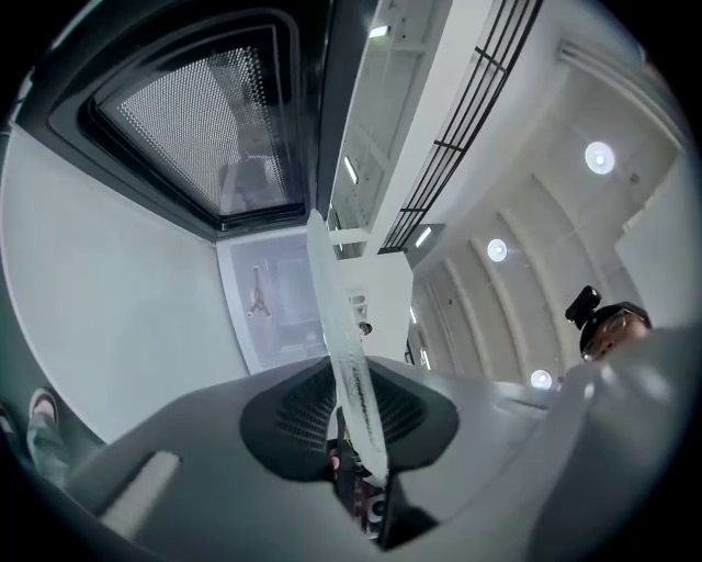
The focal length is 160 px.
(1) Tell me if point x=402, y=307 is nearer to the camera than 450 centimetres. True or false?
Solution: True.
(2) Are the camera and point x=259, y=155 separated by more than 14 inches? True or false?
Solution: False.
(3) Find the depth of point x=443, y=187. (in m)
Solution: Somewhere near 2.737 metres.
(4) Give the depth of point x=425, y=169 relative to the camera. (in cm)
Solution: Around 242.7 centimetres.
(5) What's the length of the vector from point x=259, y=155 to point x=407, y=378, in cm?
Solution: Best guess: 24.8 centimetres.
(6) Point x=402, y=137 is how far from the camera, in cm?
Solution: I'd estimate 180.5 centimetres.
